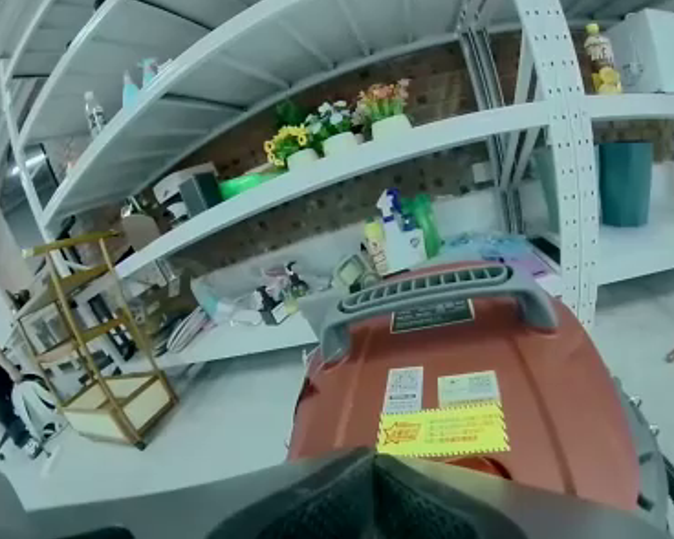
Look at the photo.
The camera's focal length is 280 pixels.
Please tell me the depth of the spot at pixel column 434, row 70 as seen from the camera.

104.4 centimeters

Please tell me the depth of the spot at pixel column 136, row 292 as seen from the camera.

145.0 centimeters

Please tell me the depth of the spot at pixel column 222, row 451 as seen from the camera.

75.0 centimeters

Please tell me the depth of the spot at pixel column 158, row 153 as seen from the camera.

123.4 centimeters

Please tell me the depth of the spot at pixel column 266, row 343 as seen from the camera.

92.7 centimeters

Please tell me the depth of the spot at pixel column 132, row 435 as seen from the camera.

86.6 centimeters

The spot at pixel column 290, row 376: less than 200 centimeters from camera? (yes/no)

Yes

